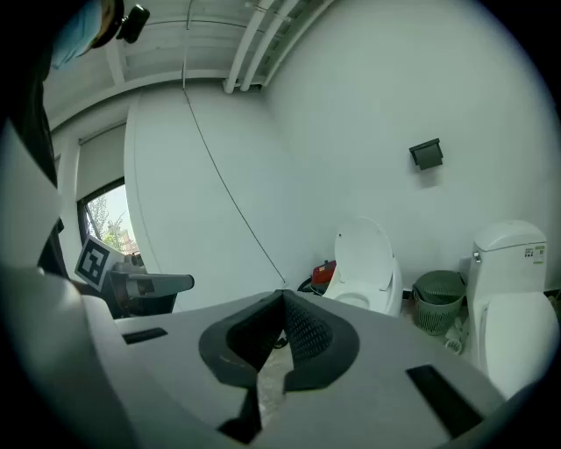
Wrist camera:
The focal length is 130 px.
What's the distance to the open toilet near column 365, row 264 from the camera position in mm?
691 millimeters
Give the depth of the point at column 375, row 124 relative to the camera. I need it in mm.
644 millimeters
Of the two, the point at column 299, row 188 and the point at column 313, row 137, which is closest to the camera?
the point at column 313, row 137
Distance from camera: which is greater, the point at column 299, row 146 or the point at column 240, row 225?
the point at column 299, row 146
